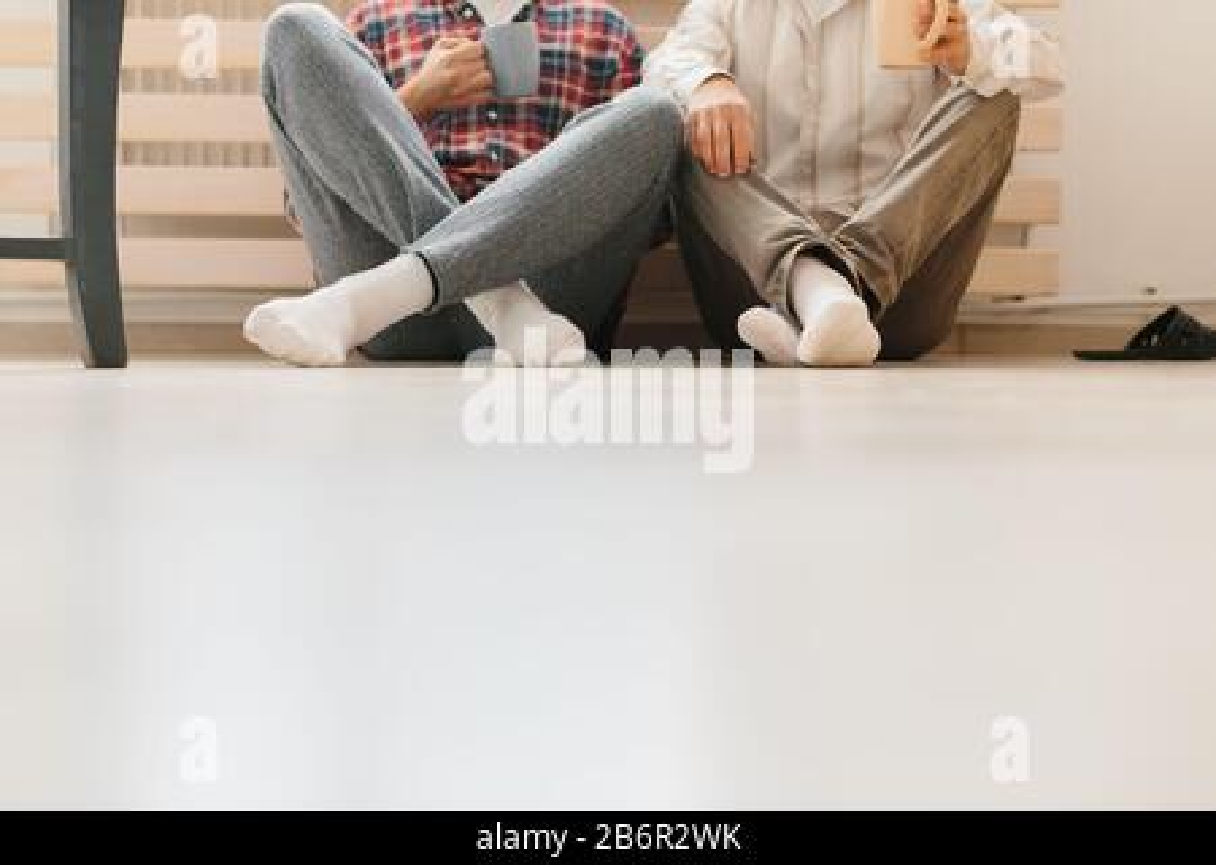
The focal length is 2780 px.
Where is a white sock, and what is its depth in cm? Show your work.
Pixel: (341, 314)
Edges: (255, 344), (431, 279)
Size in pixels = √((431 − 255)² + (344 − 279)²) = 188 px
True size ≈ 26.0 cm
Depth = focal length × true size / size in pixels = 2780 × 26.0 / 188 = 384.5 cm
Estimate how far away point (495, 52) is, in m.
4.233
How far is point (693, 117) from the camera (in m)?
4.155
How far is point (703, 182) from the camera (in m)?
4.201
